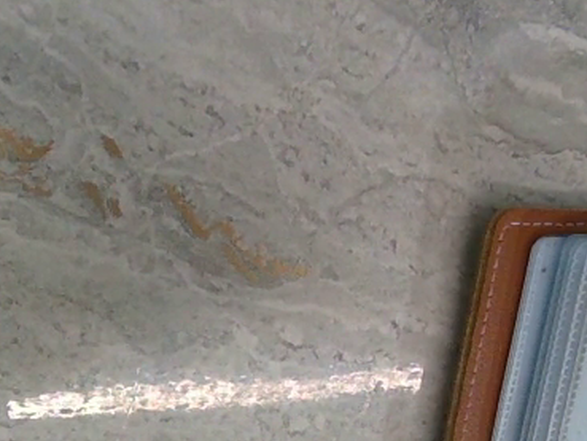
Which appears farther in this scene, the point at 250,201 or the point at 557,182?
the point at 557,182

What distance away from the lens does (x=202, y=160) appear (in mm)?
117

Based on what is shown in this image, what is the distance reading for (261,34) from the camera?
0.116m

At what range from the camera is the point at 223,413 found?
12.9cm

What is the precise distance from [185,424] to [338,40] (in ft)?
0.269

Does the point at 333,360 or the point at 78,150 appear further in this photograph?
the point at 333,360

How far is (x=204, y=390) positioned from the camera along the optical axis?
0.127 m

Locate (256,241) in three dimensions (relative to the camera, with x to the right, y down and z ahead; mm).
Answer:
(-7, 4, 124)

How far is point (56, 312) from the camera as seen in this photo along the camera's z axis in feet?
0.375

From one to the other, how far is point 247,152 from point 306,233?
2.0cm

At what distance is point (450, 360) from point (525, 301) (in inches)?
0.86

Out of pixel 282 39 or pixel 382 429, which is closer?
pixel 282 39

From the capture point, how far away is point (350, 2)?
0.393ft

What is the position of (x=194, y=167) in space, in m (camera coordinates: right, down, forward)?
(-0.018, -0.010, 0.117)

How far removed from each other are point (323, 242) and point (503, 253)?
3.8 centimetres

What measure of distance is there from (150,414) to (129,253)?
0.113 ft

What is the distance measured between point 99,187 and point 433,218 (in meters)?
0.069

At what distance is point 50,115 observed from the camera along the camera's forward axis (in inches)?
4.23

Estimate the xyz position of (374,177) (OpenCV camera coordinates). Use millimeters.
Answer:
(16, -8, 128)

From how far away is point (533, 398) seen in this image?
139mm

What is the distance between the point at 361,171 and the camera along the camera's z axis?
0.418ft
